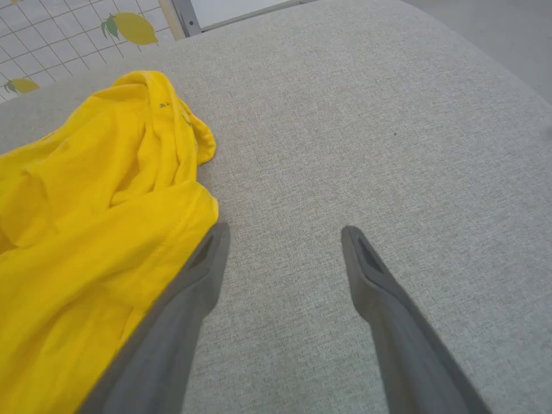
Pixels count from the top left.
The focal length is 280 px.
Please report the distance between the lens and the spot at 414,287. About 156 mm
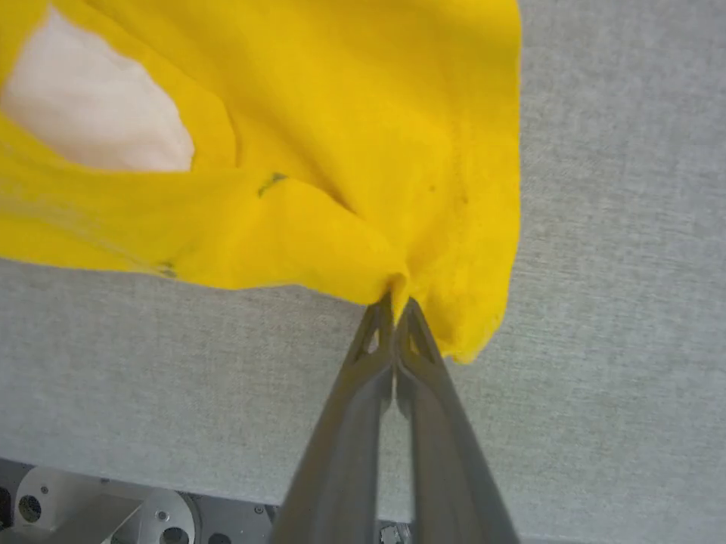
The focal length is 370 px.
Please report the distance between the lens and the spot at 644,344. About 111 mm
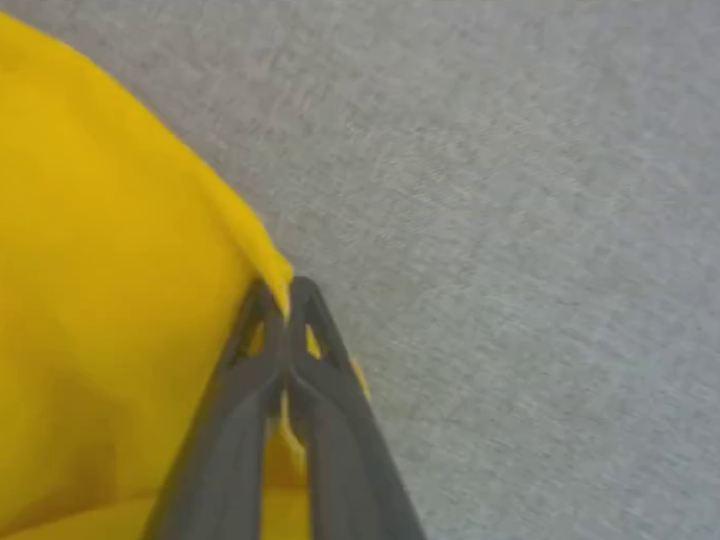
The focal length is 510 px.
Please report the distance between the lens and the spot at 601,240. About 139 mm
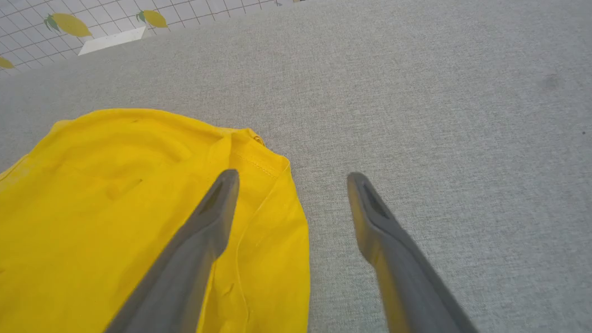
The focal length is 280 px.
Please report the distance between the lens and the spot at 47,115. About 276 mm
